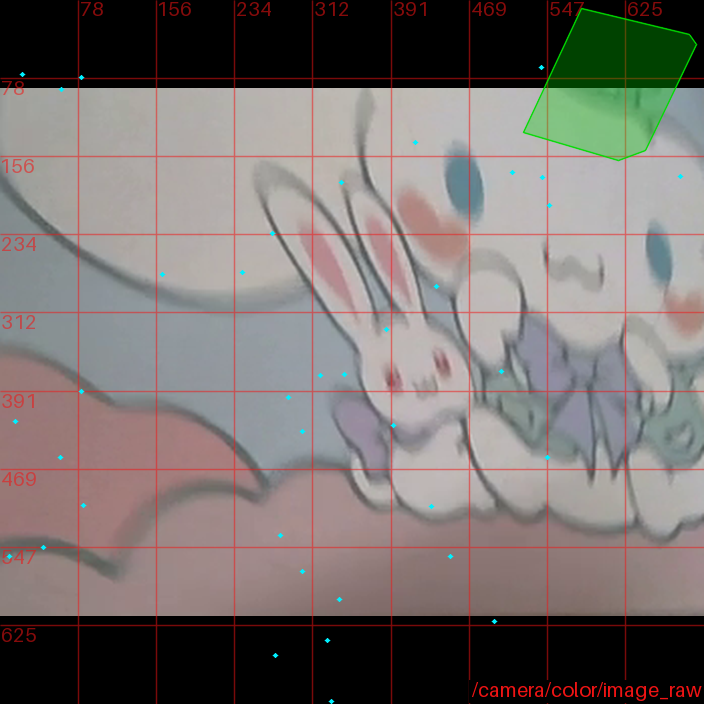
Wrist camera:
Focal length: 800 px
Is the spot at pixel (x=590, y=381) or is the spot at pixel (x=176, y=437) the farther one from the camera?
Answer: the spot at pixel (x=590, y=381)
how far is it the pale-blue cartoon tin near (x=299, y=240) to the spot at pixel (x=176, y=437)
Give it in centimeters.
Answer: roughly 2.2 centimetres
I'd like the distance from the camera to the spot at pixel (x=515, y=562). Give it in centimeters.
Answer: roughly 7.6 centimetres
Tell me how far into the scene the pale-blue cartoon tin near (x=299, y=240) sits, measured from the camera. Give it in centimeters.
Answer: roughly 7.1 centimetres
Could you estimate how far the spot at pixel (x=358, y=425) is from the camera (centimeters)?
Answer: roughly 7.0 centimetres
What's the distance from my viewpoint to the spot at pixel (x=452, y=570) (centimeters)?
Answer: roughly 7.2 centimetres
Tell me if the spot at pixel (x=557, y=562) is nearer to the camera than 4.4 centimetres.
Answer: no
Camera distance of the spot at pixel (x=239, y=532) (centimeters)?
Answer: roughly 6.0 centimetres
